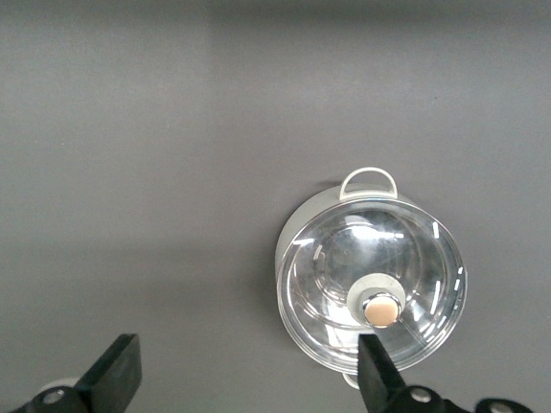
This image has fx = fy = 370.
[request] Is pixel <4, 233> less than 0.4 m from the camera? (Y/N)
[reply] N
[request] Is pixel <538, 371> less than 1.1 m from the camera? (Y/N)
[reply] Y
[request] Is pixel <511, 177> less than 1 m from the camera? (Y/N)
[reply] Y
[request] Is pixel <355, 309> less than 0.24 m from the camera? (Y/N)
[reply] N
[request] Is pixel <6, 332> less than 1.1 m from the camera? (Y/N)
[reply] Y
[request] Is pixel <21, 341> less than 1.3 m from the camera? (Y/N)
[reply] Y
